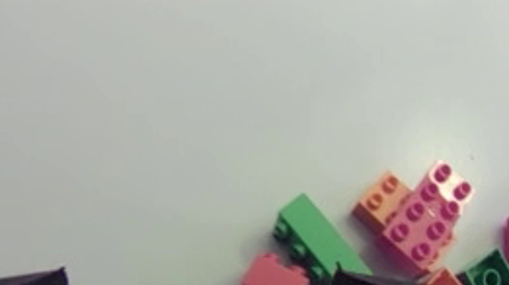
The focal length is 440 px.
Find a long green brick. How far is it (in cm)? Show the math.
Position in the image: (318, 248)
Edges: (299, 263), (336, 231)
Size in pixels = sqrt((336 - 299)^2 + (263 - 231)^2) = 49 px
Actual size: about 2.7 cm
Depth = focal length * actual size / size in pixels = 440 * 2.7 / 49 = 24.2 cm
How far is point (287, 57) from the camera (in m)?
0.322
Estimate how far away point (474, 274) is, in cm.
22.6
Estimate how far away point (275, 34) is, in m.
0.333
